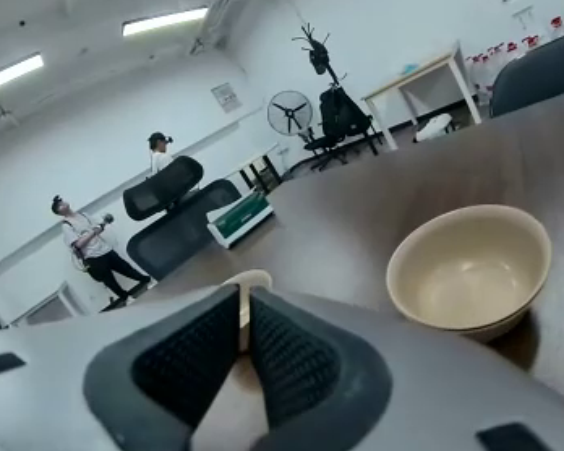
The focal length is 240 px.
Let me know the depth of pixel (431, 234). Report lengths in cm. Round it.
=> 21cm
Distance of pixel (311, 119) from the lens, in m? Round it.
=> 3.79m
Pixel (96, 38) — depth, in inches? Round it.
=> 76in
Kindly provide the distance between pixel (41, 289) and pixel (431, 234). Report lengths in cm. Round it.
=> 406cm
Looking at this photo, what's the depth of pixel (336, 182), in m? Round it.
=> 0.61m
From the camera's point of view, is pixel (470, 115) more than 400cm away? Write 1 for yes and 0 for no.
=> 0
